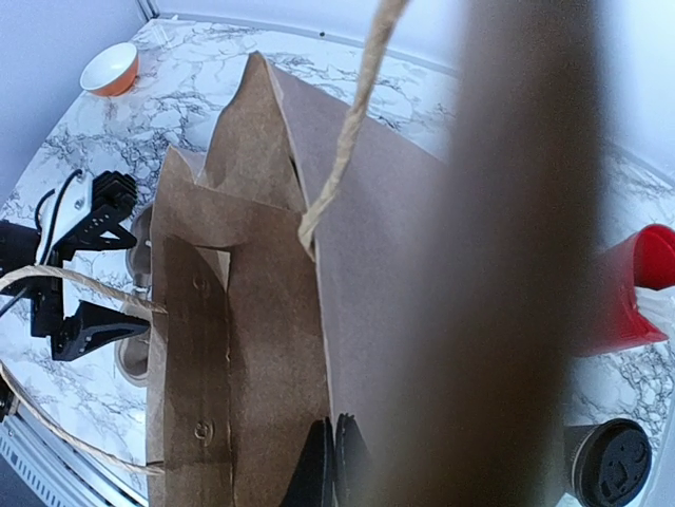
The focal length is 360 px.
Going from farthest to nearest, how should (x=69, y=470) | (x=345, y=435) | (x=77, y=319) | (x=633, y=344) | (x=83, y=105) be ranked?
(x=83, y=105), (x=69, y=470), (x=633, y=344), (x=77, y=319), (x=345, y=435)

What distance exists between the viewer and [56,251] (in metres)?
0.220

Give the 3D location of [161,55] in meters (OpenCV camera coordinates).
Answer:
(-0.314, -0.367, 0.569)

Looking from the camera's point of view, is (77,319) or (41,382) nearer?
(77,319)

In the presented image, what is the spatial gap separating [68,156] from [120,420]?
440mm

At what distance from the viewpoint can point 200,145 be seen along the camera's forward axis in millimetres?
478

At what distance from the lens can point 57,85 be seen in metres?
0.535

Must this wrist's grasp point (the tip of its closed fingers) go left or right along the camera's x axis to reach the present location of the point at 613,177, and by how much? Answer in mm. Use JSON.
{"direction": "right", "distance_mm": 431}

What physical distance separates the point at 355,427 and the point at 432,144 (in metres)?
0.436

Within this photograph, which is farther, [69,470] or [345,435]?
[69,470]

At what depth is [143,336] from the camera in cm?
36.6

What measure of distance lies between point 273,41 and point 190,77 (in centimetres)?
15.5

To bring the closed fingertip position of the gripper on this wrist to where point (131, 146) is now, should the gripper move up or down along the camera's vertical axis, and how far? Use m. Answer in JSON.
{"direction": "up", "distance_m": 0.213}

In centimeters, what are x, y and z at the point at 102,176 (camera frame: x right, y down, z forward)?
(-15.4, -5.0, 21.2)

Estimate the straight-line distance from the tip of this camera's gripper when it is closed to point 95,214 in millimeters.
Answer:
204

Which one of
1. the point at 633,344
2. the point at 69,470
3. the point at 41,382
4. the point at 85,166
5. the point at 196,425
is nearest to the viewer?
the point at 196,425

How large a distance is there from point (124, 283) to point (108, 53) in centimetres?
44.3

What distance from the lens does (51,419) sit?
35.0cm

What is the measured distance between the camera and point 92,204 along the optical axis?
202mm

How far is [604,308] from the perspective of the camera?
0.266 m

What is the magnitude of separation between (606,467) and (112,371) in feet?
1.712

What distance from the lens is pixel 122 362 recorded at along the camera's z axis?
13.24 inches

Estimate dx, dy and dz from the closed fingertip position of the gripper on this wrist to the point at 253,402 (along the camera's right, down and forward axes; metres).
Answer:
(-0.038, 0.024, 0.074)

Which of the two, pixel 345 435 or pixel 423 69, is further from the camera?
pixel 423 69

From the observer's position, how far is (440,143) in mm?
457

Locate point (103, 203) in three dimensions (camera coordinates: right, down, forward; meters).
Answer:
(-0.145, -0.031, 0.203)

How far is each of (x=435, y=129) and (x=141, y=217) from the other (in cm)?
39.5
